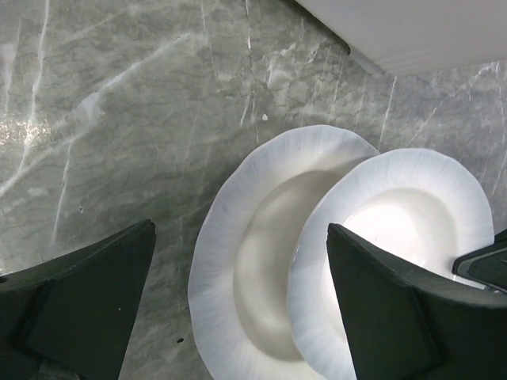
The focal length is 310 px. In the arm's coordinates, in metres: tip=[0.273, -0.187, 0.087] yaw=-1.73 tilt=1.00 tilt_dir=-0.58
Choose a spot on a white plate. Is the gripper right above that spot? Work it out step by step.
White plate: pixel (263, 206)
Spot straight below the gripper: (209, 221)
Offset right in the picture ≈ 0.052 m
Offset up in the picture ≈ 0.007 m
Picture right, in the arm's axes = (cos(yaw), sin(yaw)) = (cos(-1.73), sin(-1.73)) = (-0.159, -0.987)
Picture up, in the arm's axes = (-sin(yaw), cos(yaw)) = (0.987, -0.159)
Move = offset right * picture right + offset up * picture up = 0.052 * (-0.159, -0.987) + 0.007 * (0.987, -0.159) = (-0.001, -0.052) m
Target = tip + move = (0.273, -0.187) + (-0.001, -0.052) = (0.272, -0.239) m
Distance to move = sqrt((-0.001)^2 + (-0.052)^2) = 0.052 m
Lined up (within 0.02 m)? 0.052 >= 0.02, so no
